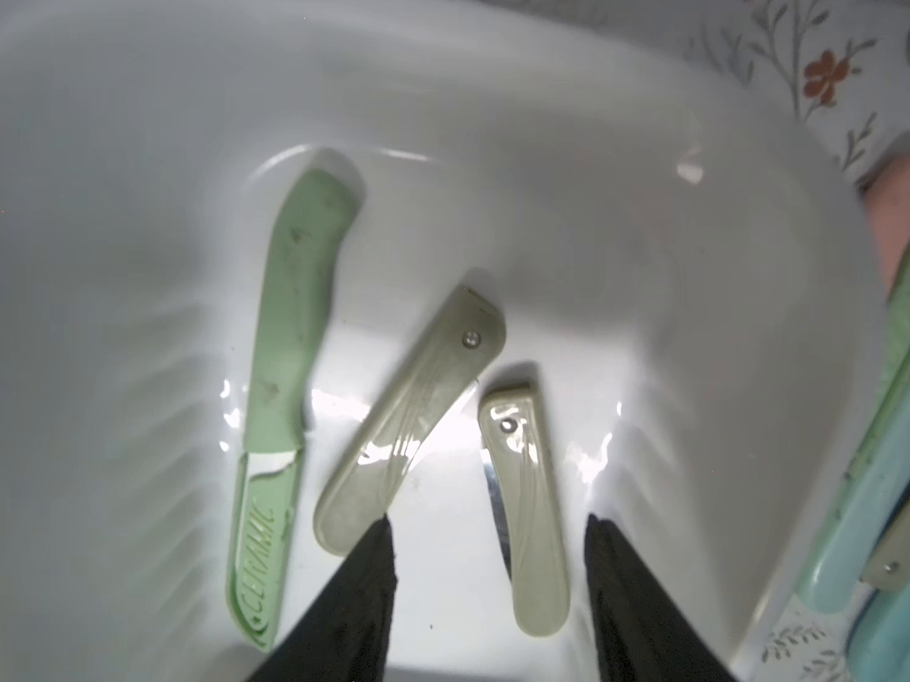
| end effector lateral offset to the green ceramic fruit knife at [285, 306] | left by 0.064 m |
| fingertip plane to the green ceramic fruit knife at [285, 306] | 0.046 m |
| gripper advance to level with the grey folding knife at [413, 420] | 0.047 m |
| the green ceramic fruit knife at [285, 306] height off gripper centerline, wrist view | up by 0.035 m |
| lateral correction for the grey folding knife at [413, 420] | left by 0.030 m |
